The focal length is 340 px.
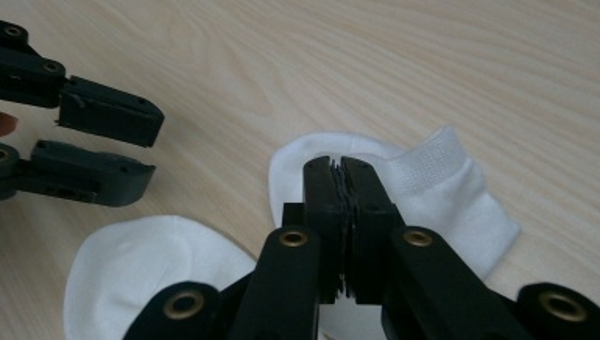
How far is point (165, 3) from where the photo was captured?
0.254 meters

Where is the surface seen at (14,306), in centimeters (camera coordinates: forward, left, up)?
(16.0, 13.3, -6.3)

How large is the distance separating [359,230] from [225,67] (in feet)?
0.564

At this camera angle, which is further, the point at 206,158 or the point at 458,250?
the point at 206,158

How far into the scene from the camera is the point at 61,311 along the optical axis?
157 mm

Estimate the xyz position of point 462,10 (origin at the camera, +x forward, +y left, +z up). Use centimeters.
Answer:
(21.7, -10.6, 10.5)

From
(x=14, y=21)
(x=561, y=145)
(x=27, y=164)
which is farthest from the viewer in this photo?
(x=14, y=21)

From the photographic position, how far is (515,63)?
192mm

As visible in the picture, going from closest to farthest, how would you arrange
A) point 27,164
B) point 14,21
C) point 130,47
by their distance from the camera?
point 27,164
point 130,47
point 14,21

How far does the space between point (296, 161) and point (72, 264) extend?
121 mm

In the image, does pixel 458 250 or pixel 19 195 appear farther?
pixel 19 195

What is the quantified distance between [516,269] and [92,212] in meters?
0.205

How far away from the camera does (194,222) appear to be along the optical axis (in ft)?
0.550

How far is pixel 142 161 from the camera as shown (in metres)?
0.190

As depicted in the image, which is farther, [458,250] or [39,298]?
[39,298]

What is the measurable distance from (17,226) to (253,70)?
0.154 m

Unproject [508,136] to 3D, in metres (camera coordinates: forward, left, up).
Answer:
(0.171, -0.107, 0.017)

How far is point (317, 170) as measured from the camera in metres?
0.094

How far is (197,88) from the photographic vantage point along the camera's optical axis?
21.1 cm

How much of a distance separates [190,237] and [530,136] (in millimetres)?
178

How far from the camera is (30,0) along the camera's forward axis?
0.275 m

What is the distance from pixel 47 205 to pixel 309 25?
188mm

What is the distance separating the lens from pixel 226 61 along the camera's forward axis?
218 millimetres
